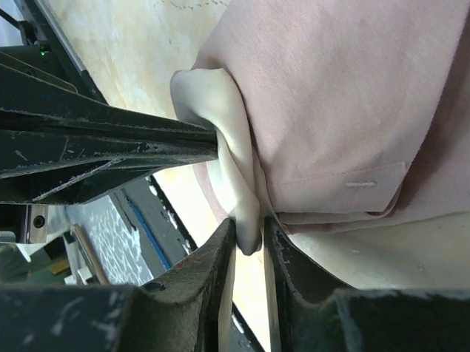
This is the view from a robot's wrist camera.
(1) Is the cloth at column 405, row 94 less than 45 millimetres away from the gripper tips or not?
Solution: nope
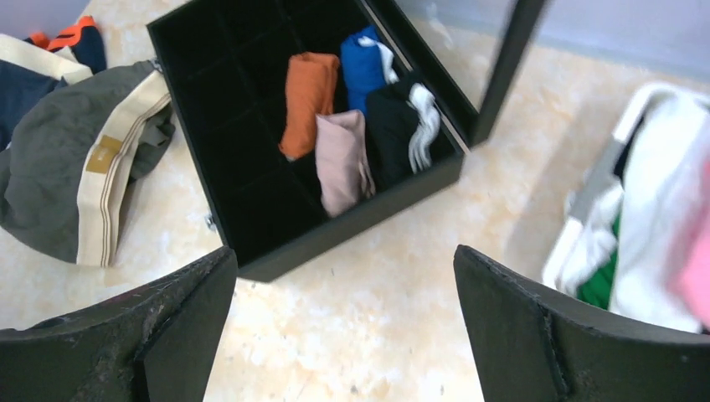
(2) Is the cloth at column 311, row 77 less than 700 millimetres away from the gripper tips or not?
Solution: yep
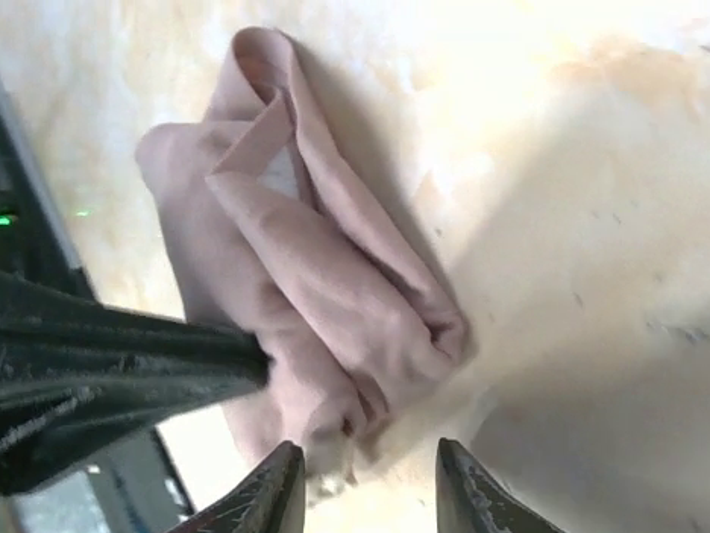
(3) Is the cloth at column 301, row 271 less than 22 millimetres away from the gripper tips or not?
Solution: nope
